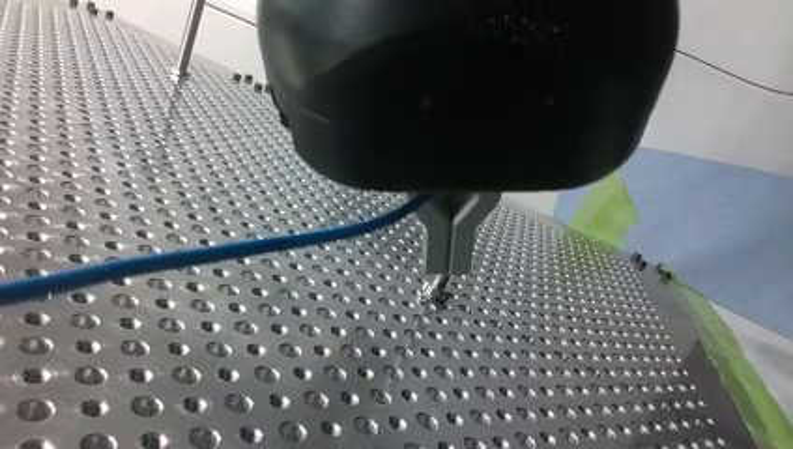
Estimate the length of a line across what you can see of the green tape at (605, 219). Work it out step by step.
Actual size ~ 6.8 cm
Opposite edges: (587, 196), (635, 223)
Size in the image = sqrt((635 - 587)**2 + (223 - 196)**2) = 55 px
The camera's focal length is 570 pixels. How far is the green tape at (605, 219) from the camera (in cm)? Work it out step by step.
Distance from the camera = focal length * actual size / size in the image = 570 * 6.8 / 55 = 70.5 cm
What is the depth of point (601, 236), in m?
0.699
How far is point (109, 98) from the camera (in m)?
0.429
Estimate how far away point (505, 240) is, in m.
0.511
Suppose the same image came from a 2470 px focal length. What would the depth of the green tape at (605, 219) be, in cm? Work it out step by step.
Distance from the camera = focal length * actual size / size in the image = 2470 * 6.8 / 55 = 305.4 cm
